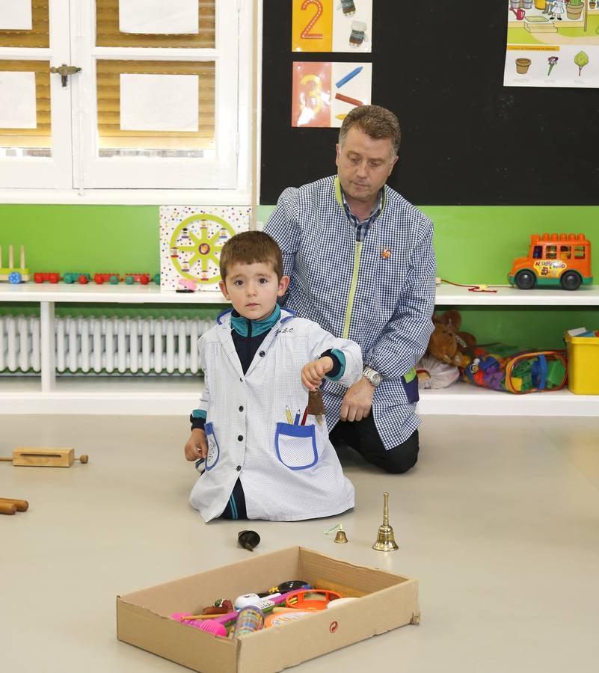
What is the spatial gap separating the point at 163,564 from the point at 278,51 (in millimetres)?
2782

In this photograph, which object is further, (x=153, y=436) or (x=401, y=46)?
(x=401, y=46)

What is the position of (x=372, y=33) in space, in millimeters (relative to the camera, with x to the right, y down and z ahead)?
(330, -1381, 4320)

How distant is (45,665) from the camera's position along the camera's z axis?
172 cm

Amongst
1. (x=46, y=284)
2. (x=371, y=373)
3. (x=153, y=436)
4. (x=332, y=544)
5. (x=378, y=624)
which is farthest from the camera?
(x=46, y=284)

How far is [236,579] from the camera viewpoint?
78.4 inches

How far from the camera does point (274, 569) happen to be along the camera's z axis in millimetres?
2053

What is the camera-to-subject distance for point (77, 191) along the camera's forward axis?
14.5 ft

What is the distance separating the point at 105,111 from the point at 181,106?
35cm

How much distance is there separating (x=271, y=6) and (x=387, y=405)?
2124 mm

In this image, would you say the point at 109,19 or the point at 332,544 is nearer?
the point at 332,544

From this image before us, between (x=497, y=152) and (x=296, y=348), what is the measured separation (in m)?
2.25

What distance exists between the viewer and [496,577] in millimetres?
2189

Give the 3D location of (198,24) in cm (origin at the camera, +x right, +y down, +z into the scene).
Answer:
(-46, -144, 436)

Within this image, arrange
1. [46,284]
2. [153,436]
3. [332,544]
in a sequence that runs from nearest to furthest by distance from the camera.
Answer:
[332,544], [153,436], [46,284]

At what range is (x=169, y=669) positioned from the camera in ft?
5.66

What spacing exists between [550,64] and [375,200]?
171 cm

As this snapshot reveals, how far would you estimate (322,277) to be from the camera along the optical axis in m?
3.10

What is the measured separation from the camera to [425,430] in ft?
12.3

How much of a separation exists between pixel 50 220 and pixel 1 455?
152 centimetres

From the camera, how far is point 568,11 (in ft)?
14.3

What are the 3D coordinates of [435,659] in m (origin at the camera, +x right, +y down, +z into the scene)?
(0.25, 0.60, 1.76)

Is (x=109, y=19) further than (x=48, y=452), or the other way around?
(x=109, y=19)
